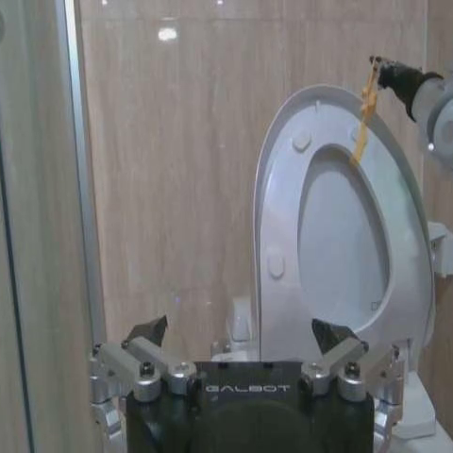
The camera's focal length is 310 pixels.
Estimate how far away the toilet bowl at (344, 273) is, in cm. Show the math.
True size ≈ 38.4 cm
Edges: (256, 286), (432, 262)
Size in the image = √((432 − 256)² + (286 − 262)²) = 178 px
Depth = focal length × true size / size in the image = 310 × 38.4 / 178 = 66.9 cm
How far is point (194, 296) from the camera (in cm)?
96.3
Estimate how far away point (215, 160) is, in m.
0.94
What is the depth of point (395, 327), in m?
0.67
